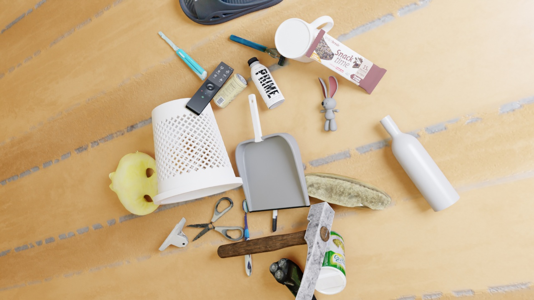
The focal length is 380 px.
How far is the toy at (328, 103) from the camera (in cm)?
78.2
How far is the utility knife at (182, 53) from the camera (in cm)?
92.5
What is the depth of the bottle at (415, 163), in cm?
71.7
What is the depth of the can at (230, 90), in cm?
86.7
